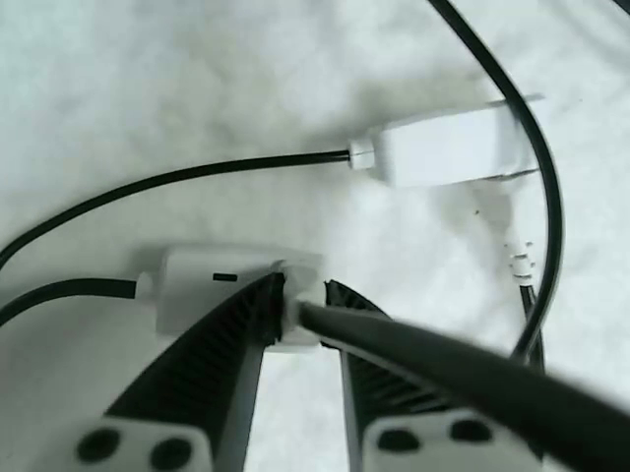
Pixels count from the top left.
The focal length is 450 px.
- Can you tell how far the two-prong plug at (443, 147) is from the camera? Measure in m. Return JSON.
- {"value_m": 0.131}
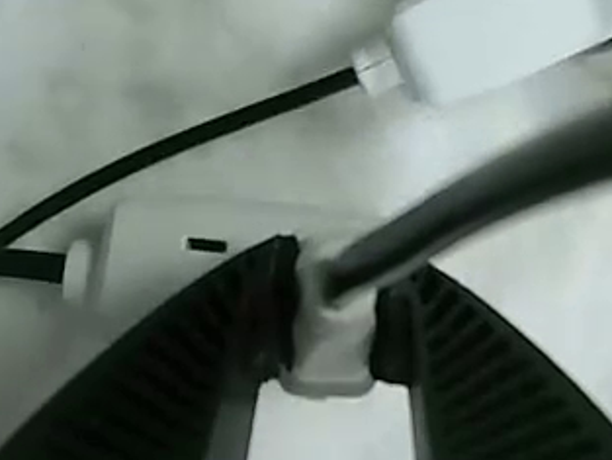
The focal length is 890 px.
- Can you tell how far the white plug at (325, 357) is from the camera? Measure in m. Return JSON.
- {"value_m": 0.128}
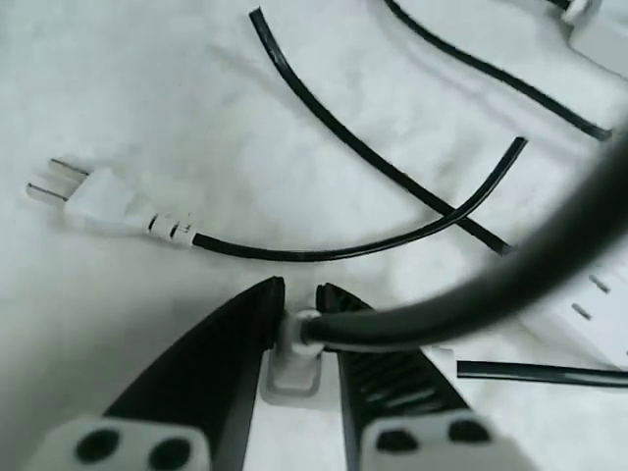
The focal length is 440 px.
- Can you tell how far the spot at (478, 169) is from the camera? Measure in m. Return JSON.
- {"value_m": 0.176}
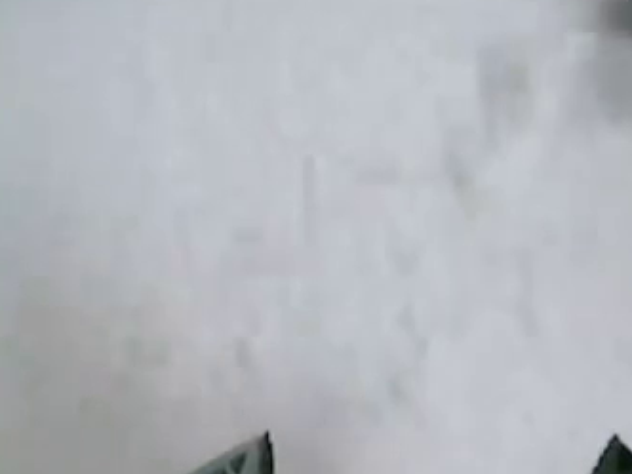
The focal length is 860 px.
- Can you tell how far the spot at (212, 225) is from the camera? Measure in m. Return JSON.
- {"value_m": 0.211}
